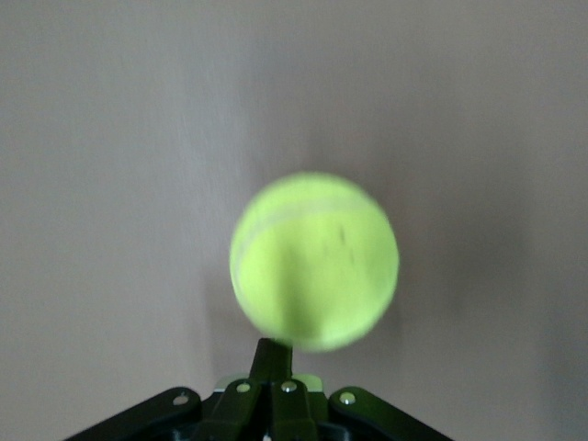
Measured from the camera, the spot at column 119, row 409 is 17.1 cm away.
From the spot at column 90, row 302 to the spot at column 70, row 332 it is 1.8 cm.
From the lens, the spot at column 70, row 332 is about 16.6 cm away.
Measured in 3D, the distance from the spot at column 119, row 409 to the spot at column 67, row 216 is 9.6 cm.
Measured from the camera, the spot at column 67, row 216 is 16.1 cm away.
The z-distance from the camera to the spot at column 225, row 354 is 16.8 cm.
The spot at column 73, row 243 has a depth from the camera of 16.2 cm.
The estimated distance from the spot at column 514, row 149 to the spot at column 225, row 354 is 16.1 cm.
